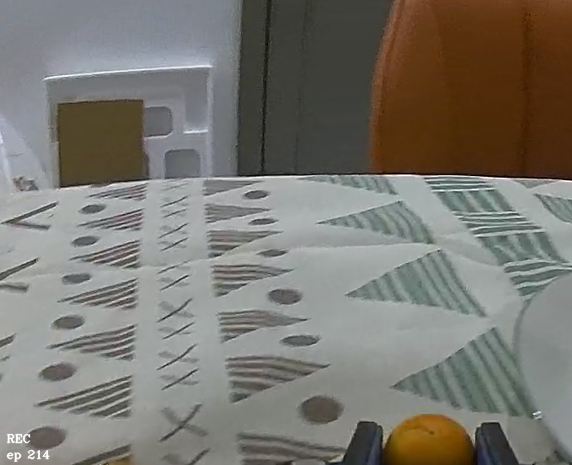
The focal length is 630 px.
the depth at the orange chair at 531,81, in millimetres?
769
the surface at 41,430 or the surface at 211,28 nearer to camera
surface at 41,430
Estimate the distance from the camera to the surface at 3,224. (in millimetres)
447
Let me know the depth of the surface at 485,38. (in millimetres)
729
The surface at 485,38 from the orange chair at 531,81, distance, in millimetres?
97
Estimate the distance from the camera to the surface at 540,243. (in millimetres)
415
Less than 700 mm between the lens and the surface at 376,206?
Yes
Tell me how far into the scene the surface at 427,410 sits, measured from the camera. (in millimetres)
274
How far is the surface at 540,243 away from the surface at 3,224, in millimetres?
398
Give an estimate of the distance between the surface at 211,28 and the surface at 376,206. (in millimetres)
1273
